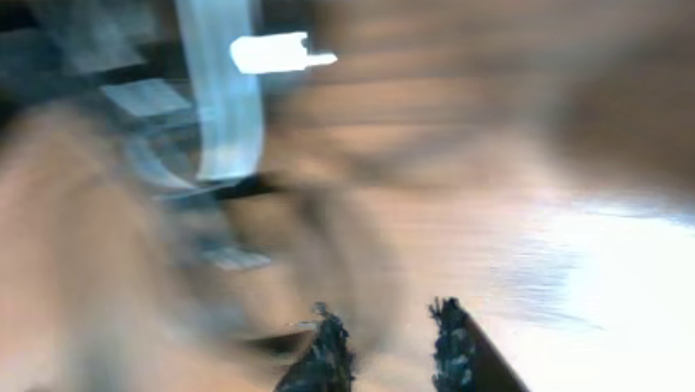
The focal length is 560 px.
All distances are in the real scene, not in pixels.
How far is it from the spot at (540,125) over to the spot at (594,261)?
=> 0.032 m
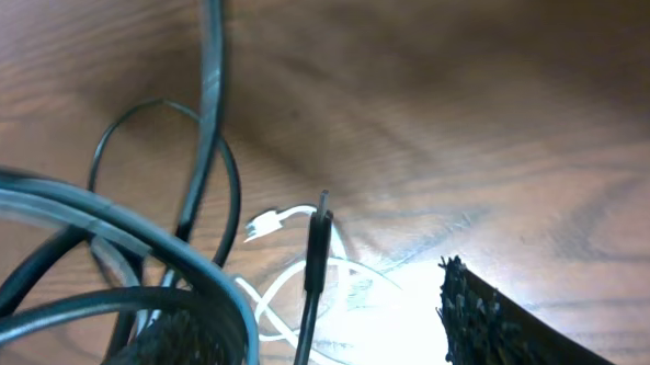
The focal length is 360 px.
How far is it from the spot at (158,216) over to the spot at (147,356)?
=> 0.268 m
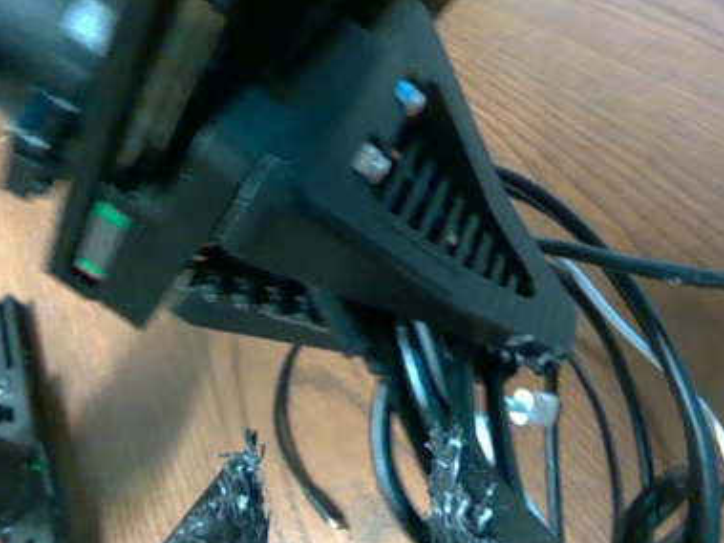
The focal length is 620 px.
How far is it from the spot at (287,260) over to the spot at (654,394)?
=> 0.295 m
